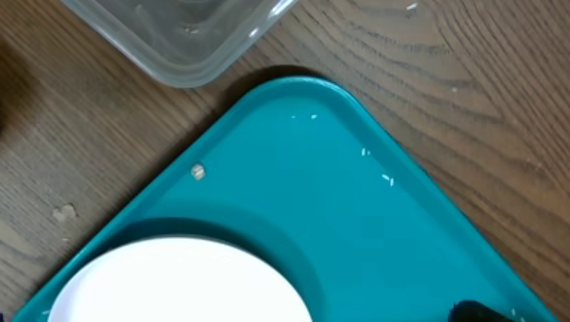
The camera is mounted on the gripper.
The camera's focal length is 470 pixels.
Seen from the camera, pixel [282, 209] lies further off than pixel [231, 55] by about 44 millimeters.
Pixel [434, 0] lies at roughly 282 millimeters from the camera.
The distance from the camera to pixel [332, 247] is 327 millimeters.
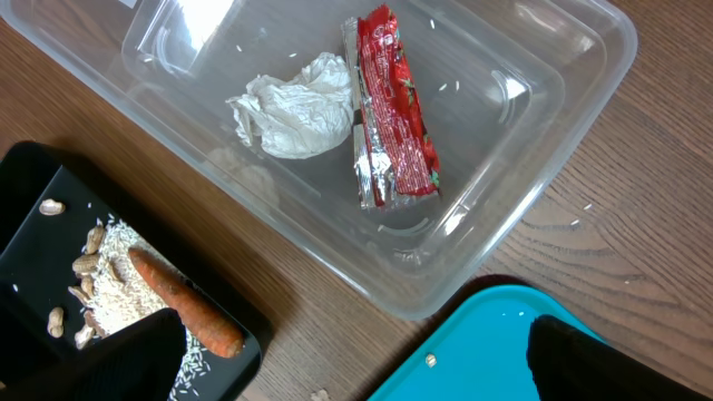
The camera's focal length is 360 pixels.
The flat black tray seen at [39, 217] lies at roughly 331 millimeters from the camera.
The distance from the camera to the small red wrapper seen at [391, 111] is 238 millimeters.
